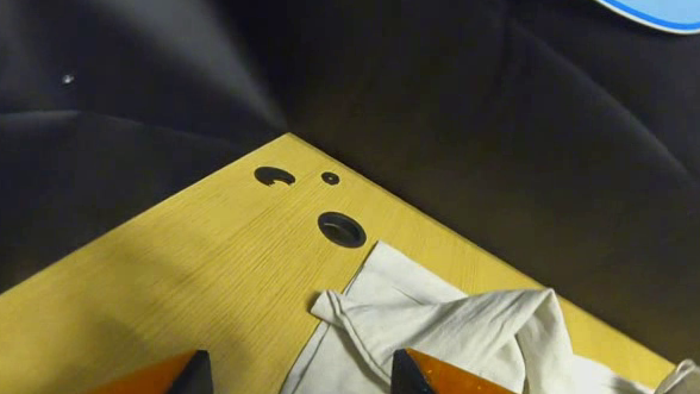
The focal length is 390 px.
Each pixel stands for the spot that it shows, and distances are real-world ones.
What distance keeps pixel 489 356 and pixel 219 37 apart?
446mm

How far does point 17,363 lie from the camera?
0.125 m

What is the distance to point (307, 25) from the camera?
0.347 metres

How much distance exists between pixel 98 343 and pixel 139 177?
0.308 metres

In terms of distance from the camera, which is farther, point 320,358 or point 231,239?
point 231,239

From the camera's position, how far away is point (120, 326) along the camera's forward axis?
184 mm

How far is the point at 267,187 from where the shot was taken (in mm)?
369

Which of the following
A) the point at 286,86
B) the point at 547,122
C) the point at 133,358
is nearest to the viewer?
the point at 133,358

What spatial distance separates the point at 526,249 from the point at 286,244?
12.11 inches

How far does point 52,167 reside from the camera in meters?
0.369

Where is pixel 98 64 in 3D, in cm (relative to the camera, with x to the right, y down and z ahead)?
(-28.9, -17.6, 34.7)

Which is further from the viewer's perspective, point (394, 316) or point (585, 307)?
point (585, 307)

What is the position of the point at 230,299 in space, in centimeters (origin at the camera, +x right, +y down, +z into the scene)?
(-8.1, 8.1, 24.4)

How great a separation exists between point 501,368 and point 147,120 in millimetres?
482

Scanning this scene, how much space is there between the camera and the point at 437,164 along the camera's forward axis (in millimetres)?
416

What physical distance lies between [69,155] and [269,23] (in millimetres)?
308

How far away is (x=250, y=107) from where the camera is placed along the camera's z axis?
1.451 ft

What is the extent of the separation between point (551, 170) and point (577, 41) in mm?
154

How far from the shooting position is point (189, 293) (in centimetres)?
23.0

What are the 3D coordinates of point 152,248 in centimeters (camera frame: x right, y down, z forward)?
(-14.0, 4.3, 24.4)

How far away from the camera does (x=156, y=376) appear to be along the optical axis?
0.109 metres

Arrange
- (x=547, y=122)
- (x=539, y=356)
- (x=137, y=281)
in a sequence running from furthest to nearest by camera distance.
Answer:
(x=547, y=122), (x=539, y=356), (x=137, y=281)

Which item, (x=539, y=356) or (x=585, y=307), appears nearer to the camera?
(x=539, y=356)
